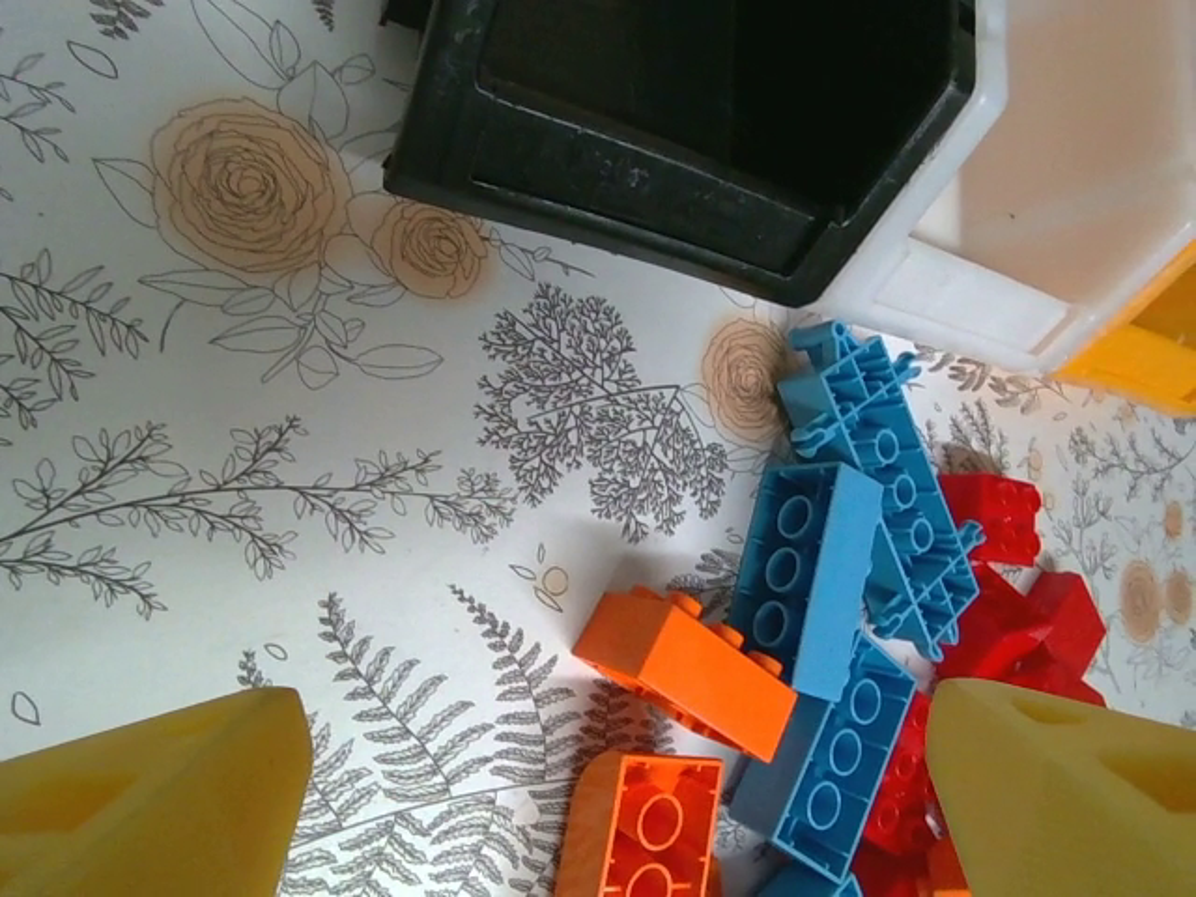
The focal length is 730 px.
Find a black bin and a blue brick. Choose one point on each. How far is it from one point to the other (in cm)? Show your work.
Black bin: pixel (724, 141), depth ≈ 22.5 cm
Blue brick: pixel (815, 518), depth ≈ 20.7 cm
Difference in the image plane ≈ 11.8 cm
Depth difference = 22.5 - 20.7 = 1.8 cm
Straight-line distance = √(difference in the image plane² + depth difference²) = √(11.8² + 1.8²) = 11.9 cm
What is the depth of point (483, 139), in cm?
14.8
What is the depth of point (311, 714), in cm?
15.8
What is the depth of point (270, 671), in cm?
15.5
